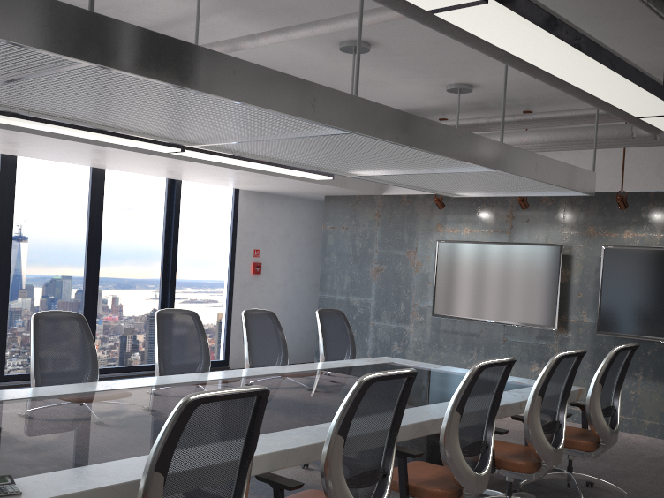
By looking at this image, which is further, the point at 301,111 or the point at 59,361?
the point at 59,361

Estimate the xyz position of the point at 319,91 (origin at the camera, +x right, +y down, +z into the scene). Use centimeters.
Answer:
(-7, -79, 393)

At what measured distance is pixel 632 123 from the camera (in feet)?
20.0

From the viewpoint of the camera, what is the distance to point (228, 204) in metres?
10.9

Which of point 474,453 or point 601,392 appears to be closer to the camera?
point 474,453

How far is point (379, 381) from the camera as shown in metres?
3.38

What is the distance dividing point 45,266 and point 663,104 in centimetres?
704

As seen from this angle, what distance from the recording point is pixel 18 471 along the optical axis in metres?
2.88

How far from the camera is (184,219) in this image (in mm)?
10330

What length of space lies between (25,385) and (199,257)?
2.91m

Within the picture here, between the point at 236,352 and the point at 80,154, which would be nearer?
the point at 80,154

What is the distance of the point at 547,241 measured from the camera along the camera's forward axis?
9020 mm

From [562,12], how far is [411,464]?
10.2ft

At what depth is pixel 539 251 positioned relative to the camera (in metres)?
8.94

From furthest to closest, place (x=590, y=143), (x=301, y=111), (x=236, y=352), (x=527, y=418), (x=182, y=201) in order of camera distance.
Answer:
(x=236, y=352), (x=182, y=201), (x=590, y=143), (x=527, y=418), (x=301, y=111)

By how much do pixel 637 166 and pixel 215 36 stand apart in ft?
15.6

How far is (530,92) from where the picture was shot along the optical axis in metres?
7.66

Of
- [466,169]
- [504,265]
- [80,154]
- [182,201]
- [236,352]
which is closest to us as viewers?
[466,169]

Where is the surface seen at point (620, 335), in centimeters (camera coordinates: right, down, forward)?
(301, 90, 832)

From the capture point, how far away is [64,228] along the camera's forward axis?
902cm

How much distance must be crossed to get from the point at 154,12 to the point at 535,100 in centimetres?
405

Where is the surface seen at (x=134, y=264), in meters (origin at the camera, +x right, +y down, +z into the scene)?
(-2.50, 0.20, 9.82)

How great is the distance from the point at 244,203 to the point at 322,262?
140 cm
